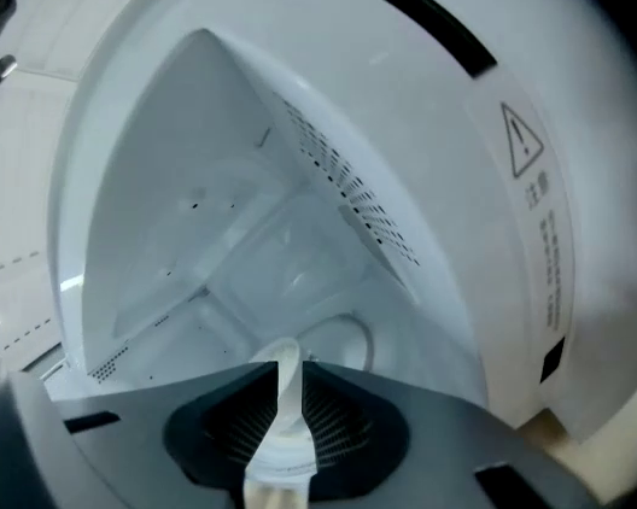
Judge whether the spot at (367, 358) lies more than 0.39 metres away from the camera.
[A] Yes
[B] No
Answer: B
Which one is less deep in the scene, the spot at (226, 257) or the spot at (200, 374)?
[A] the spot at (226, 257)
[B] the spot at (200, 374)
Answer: B
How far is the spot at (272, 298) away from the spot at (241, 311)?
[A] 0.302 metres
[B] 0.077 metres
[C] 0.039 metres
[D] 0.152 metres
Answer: B
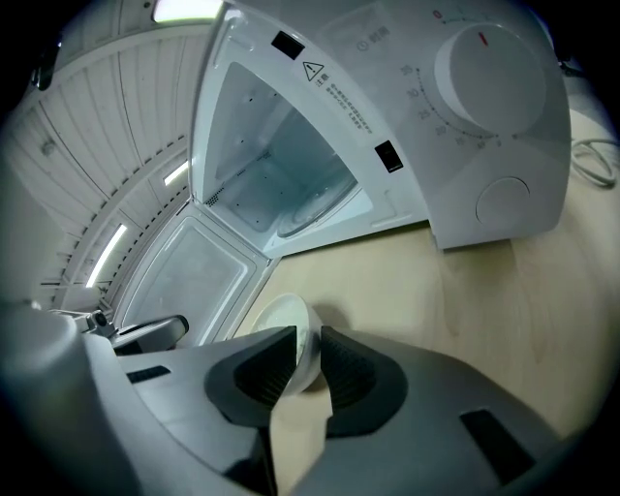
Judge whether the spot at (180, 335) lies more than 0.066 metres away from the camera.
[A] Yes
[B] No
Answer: A
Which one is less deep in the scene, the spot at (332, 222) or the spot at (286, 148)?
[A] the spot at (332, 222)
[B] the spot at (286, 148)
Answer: A
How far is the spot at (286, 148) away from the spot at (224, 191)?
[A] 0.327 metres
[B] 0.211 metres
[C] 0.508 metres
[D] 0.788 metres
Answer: B
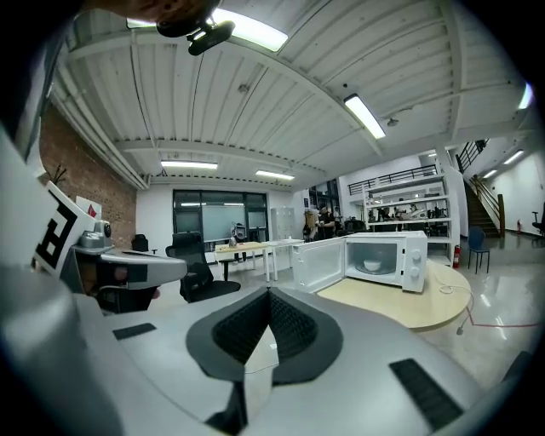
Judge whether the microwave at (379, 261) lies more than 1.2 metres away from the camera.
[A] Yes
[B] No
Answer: B
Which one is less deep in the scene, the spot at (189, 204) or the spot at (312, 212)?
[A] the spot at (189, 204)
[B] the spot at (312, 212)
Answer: A
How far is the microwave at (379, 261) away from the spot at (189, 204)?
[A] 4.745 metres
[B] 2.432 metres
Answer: A
